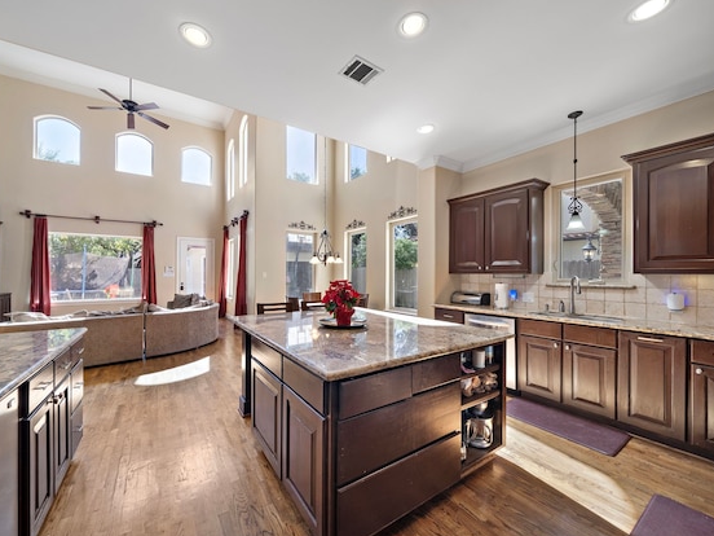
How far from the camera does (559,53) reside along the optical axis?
2.17 m

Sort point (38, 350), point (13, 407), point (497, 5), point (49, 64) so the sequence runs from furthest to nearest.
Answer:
point (49, 64)
point (497, 5)
point (38, 350)
point (13, 407)

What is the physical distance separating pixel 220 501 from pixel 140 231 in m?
7.17

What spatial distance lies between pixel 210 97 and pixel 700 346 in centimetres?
410

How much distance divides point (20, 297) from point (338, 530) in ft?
26.4

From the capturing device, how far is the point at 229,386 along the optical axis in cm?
329

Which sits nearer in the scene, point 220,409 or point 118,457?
point 118,457

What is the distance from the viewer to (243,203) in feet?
21.8

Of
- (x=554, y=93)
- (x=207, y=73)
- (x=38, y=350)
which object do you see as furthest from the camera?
(x=554, y=93)

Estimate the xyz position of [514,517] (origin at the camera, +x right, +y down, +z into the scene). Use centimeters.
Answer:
(83, 133, 167)

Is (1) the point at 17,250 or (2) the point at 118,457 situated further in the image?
(1) the point at 17,250

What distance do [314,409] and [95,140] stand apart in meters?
8.38

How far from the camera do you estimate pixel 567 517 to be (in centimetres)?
169

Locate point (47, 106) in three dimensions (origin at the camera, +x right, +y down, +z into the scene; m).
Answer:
(-6.51, -3.37, 5.96)

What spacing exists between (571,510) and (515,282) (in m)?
2.41

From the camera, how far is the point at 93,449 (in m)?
2.06

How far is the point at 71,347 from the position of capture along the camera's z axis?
5.79 feet

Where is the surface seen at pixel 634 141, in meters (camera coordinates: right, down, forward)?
(2.51, -1.15, 2.92)

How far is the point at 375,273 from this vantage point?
5721 millimetres

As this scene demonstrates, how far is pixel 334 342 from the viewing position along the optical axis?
1.75 meters

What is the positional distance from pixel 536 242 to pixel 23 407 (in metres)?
4.11

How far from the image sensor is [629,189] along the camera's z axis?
118 inches

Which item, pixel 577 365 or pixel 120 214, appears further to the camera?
pixel 120 214
